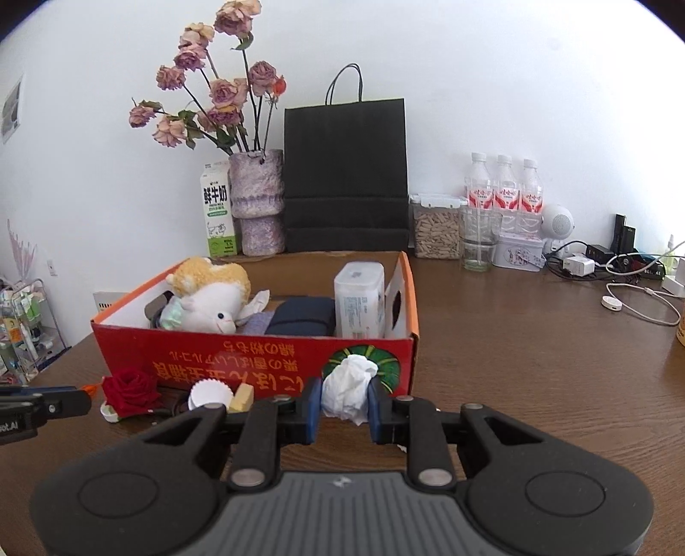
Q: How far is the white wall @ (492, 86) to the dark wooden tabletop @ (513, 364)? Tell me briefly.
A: Just about 61.7 cm.
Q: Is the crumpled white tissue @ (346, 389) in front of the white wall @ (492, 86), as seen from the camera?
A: Yes
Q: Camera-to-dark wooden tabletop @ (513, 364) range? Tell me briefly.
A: That's 29.1 cm.
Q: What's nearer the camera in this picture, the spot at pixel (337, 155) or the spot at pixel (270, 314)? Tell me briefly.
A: Should be the spot at pixel (270, 314).
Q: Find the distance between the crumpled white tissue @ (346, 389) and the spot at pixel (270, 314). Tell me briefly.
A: Around 29.6 cm.
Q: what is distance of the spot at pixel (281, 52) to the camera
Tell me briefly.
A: Depth: 57.1 cm.
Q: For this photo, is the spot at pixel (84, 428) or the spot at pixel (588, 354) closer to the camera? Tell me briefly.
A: The spot at pixel (84, 428) is closer.
